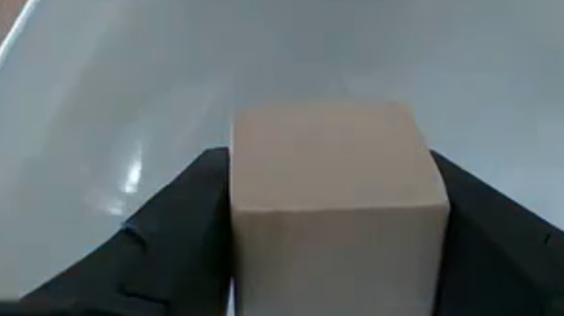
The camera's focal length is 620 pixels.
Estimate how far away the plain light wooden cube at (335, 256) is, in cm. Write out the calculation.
Real size ≈ 2.8 cm
Edges: (235, 256), (441, 256)
Size in pixels = 441 − 235 = 206 px
Distance = focal length × real size / size in pixels = 620 × 2.8 / 206 = 8.4 cm
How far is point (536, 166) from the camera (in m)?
0.195
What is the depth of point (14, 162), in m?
0.180
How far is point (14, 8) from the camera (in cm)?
16.9
